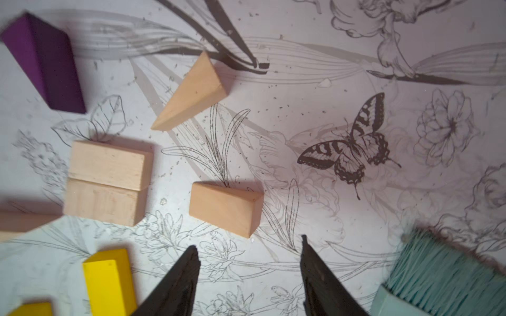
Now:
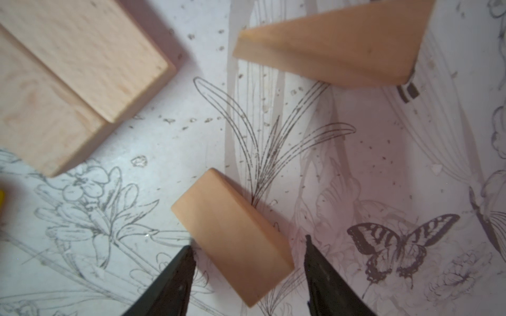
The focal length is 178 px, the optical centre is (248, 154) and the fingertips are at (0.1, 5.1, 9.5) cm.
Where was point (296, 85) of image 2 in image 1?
[202, 116]
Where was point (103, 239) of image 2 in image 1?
[171, 249]
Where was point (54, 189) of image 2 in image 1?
[140, 236]
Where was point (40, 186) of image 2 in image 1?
[135, 238]
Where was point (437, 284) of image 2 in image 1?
[425, 148]
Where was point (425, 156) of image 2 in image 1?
[308, 84]
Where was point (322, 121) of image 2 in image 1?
[228, 120]
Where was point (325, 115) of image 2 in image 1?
[227, 116]
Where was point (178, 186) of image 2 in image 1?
[185, 201]
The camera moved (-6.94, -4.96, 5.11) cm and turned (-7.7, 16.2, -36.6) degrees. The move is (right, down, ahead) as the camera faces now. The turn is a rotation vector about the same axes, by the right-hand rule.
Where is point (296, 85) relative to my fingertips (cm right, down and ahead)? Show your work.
Match in image 1: (202, 116)
Lens distortion: small
Without the rotation = (202, 116) rotated by (7.7, -16.2, 36.6) degrees = (189, 46)
Disparity in x = 189 − 296 = -107 px
Pixels from centre = 189 − 248 = -59 px
Depth = (focal length × move right − pixels from centre × move ahead) / disparity = (178 × (-6.94) − (-59) × 5.11) / (-107) = (-1235.32 − (-301.49)) / (-107) = -933.83 / (-107) = 8.7 cm
Right of the camera ≈ 2.4 cm
Down from the camera ≈ -3.2 cm
From the fingertips = (right, down, depth) − fingertips = (2.4, -3.2, 8.7) − (0.1, 5.1, 9.5) = (2.3, -8.3, -0.8) cm
If I closed now, would that point be between the fingertips? no
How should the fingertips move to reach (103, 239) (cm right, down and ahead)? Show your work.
Match in image 1: (171, 249)
Lens distortion: small
Without the rotation = (171, 249) rotated by (7.7, -16.2, 36.6) degrees = (64, 147)
Disparity in y = 147 − 239 = -92 px
Pixels from centre = 147 − 154 = -7 px
Depth = (focal length × move down − pixels from centre × move ahead) / disparity = (178 × (-4.96) − (-7) × 5.11) / (-92) = (-882.88 − (-35.77)) / (-92) = -847.11 / (-92) = 9.2 cm
Right of the camera ≈ -7.5 cm
Down from the camera ≈ 4.1 cm
From the fingertips = (right, down, depth) − fingertips = (-7.5, 4.1, 9.2) − (0.1, 5.1, 9.5) = (-7.6, -1.0, -0.3) cm
If I closed now, would that point be between the fingertips? no
